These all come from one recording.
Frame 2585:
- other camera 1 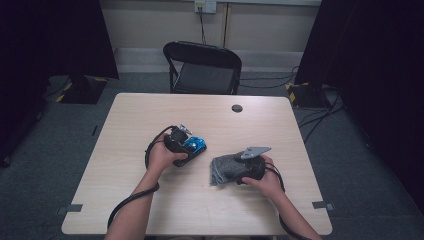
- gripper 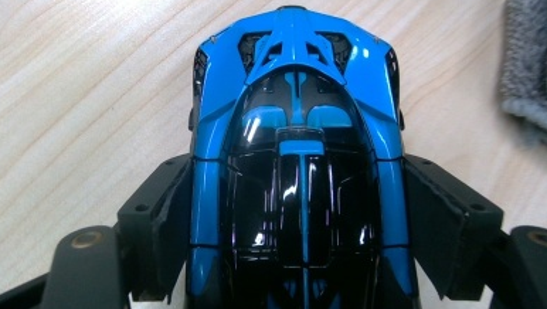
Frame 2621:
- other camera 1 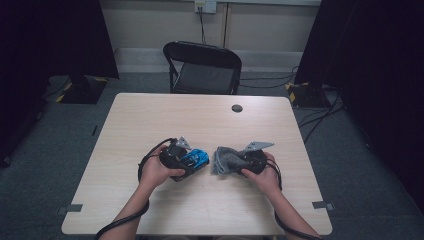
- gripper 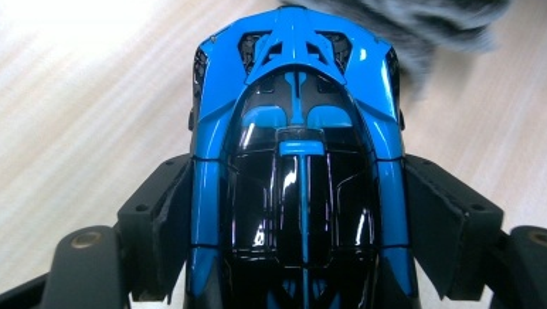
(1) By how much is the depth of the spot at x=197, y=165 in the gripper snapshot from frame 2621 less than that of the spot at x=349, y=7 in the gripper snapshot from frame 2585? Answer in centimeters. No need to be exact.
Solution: 6cm.
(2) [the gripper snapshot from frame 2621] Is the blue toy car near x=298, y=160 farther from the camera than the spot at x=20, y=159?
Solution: No.
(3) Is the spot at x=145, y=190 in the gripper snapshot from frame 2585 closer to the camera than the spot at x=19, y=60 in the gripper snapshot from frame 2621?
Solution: Yes.
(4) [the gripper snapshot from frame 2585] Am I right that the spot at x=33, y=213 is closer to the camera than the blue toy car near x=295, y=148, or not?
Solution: No.
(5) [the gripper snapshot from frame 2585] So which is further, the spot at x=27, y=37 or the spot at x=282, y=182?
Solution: The spot at x=27, y=37.
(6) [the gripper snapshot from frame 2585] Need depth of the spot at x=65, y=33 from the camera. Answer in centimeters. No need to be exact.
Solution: 13cm.
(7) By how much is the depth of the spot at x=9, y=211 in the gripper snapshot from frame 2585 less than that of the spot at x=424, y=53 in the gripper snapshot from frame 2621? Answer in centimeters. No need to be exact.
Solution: 6cm.
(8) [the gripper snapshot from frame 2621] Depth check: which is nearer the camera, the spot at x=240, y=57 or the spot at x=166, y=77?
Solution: The spot at x=240, y=57.
